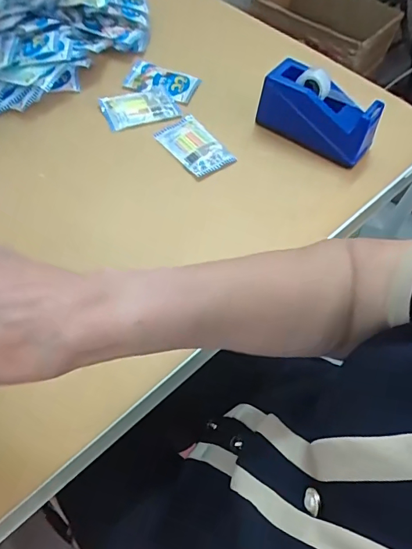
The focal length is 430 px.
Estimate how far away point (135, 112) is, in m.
0.59
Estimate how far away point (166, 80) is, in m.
0.62
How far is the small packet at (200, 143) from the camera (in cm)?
56.5
